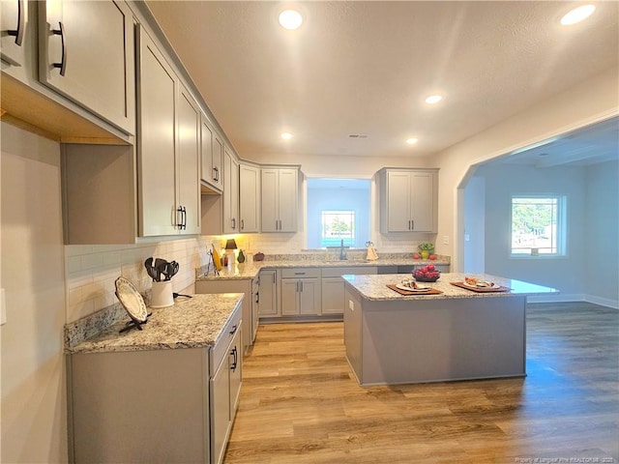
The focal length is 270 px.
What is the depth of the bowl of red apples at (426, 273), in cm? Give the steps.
Endpoints: (412, 273), (440, 273)
Actual size ≈ 28.0 cm
Size in pixels = 440 − 412 = 28 px
Distance = focal length × actual size ÷ size in pixels = 270 × 28.0 ÷ 28 = 270.0 cm
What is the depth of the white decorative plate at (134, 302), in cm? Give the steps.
Endpoints: (117, 277), (145, 322)
Actual size ≈ 30.3 cm
Size in pixels = √((145 − 117)² + (322 − 277)²) = 53 px
Distance = focal length × actual size ÷ size in pixels = 270 × 30.3 ÷ 53 = 154.4 cm
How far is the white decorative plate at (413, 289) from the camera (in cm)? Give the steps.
Endpoints: (395, 286), (429, 290)
Actual size ≈ 30.8 cm
Size in pixels = √((429 − 395)² + (290 − 286)²) = 34 px
Distance = focal length × actual size ÷ size in pixels = 270 × 30.8 ÷ 34 = 244.6 cm
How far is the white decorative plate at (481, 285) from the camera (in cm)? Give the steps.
Endpoints: (462, 283), (499, 285)
Actual size ≈ 33.1 cm
Size in pixels = √((499 − 462)² + (285 − 283)²) = 37 px
Distance = focal length × actual size ÷ size in pixels = 270 × 33.1 ÷ 37 = 241.5 cm
